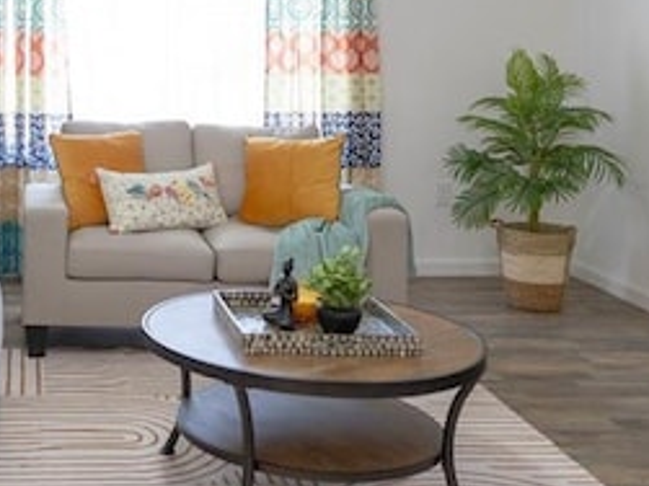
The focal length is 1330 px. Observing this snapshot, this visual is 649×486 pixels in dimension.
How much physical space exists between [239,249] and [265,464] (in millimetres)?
2255

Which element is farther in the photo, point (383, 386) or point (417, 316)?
point (417, 316)

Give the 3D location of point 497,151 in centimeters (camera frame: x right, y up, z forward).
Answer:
(87, 46, 665)

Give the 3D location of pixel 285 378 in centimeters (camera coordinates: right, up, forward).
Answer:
(-9, -31, 309)

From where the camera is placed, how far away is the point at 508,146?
258 inches

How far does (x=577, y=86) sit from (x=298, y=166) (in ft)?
5.67

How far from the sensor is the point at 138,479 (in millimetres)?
3656

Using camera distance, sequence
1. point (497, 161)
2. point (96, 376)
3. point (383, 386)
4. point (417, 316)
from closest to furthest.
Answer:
point (383, 386), point (417, 316), point (96, 376), point (497, 161)

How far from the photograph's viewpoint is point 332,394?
121 inches

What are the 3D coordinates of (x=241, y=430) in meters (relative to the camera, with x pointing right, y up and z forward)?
(-0.21, -0.48, 3.40)

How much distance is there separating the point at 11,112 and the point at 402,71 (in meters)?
2.12

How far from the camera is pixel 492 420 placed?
4.27 metres

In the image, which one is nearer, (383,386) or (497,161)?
(383,386)

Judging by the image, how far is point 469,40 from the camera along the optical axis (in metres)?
7.59

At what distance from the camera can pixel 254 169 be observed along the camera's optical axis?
5.89m

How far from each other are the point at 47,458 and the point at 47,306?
160 cm

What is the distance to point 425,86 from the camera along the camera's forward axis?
7.58m

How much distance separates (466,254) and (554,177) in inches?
52.1

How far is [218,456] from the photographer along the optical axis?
10.9 ft

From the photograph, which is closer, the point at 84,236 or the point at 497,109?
the point at 84,236

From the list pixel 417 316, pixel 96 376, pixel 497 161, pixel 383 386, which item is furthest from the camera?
pixel 497 161

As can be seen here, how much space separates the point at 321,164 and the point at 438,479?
2407 mm

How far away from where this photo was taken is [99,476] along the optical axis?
3676 millimetres
